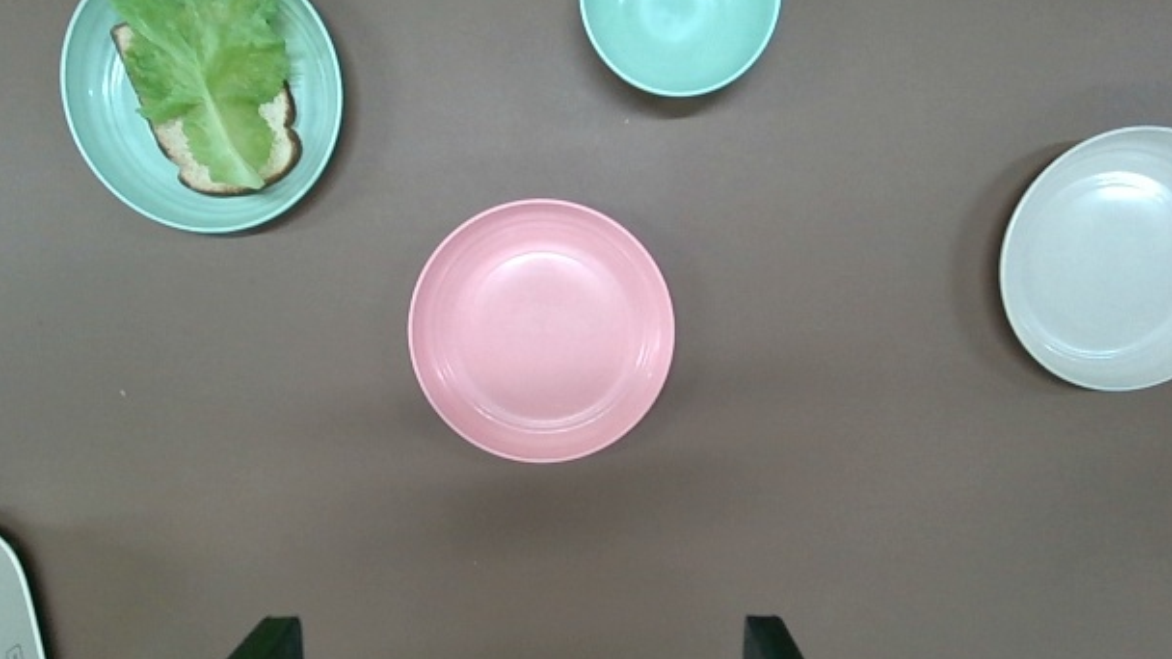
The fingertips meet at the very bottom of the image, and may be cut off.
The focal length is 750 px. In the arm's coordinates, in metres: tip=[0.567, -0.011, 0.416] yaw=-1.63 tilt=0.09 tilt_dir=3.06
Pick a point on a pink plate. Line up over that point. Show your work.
Pink plate: pixel (542, 313)
Going straight down, the gripper lands at: (560, 334)
Gap right in the picture ≈ -0.013 m
Gap up in the picture ≈ 0.017 m
Picture right, in the arm's axes = (cos(yaw), sin(yaw)) = (cos(-1.63), sin(-1.63)) = (-0.059, -0.998)
Picture up, in the arm's axes = (-sin(yaw), cos(yaw)) = (0.998, -0.059)
Move = gap right × picture right + gap up × picture up = -0.013 × (-0.059, -0.998) + 0.017 × (0.998, -0.059) = (0.018, 0.012) m
New position = tip + move = (0.567, -0.011) + (0.018, 0.012) = (0.585, 0.001) m
Distance to move = √(0.018² + 0.012²) = 0.022 m
Lined up before moving (within 0.02 m)? 0.022 ≥ 0.02, so no
